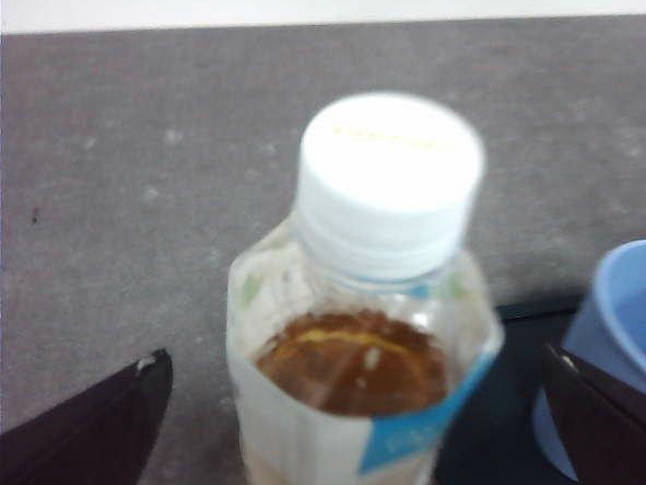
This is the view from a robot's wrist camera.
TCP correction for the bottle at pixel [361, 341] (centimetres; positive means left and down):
0.0, -0.5
